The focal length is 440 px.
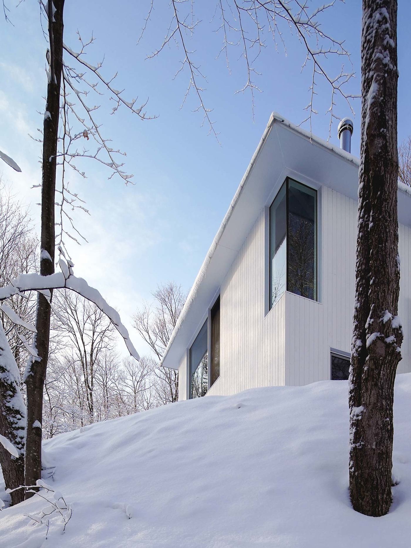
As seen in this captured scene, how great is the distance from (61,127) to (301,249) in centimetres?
364

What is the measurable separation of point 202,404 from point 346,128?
235 inches

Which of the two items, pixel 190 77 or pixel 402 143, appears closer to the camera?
pixel 190 77

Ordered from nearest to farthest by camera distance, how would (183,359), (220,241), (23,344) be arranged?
(23,344) → (220,241) → (183,359)

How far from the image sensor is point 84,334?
16.7 m

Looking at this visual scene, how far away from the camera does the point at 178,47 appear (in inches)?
124

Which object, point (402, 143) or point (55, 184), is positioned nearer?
point (55, 184)

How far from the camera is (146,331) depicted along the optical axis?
68.4 ft

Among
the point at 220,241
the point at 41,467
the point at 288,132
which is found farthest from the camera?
the point at 220,241

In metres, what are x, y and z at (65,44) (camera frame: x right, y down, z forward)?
(-0.95, -1.56, 2.95)

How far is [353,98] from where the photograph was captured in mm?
2789

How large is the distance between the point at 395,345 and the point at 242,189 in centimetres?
467

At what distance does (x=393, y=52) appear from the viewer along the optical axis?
2000mm

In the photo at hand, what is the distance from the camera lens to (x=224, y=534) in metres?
1.64

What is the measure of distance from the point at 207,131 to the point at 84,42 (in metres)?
1.05

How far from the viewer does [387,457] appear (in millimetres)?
1789

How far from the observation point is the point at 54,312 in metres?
1.32

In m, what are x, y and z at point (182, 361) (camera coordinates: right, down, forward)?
(-0.63, 2.39, 11.86)

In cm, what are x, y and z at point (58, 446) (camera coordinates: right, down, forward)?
(-108, 126, 318)

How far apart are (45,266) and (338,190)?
4773 mm

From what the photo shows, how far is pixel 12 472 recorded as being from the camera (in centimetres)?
260

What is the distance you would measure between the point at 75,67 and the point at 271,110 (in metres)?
2.55

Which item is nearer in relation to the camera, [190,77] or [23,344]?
[23,344]
